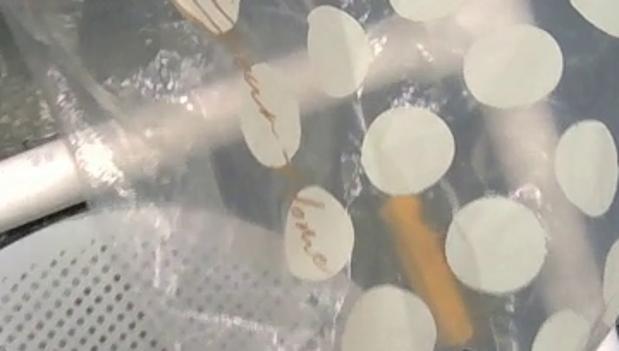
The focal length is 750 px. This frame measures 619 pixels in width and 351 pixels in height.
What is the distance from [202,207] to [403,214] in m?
0.064

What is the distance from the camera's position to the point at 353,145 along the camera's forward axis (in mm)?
236

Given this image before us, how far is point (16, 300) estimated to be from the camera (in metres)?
0.227

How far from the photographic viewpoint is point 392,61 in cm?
24.0

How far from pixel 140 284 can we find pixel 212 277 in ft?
0.077

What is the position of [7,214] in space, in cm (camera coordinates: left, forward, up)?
(11.2, 26.6, -1.4)

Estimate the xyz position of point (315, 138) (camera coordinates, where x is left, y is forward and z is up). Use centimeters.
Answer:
(-0.1, 23.4, 1.1)

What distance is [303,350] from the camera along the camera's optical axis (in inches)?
9.73

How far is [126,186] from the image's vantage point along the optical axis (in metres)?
0.241

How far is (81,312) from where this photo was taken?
0.231 meters

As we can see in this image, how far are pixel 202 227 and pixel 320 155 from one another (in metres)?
0.045

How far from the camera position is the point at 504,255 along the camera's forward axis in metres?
0.226

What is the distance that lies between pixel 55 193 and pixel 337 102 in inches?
4.37

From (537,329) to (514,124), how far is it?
0.205 ft

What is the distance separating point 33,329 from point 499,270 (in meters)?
0.146

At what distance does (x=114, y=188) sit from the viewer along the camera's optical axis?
241 mm

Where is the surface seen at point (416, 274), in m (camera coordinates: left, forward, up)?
(-0.032, 0.228, -0.030)

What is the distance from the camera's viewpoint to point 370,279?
0.231 meters
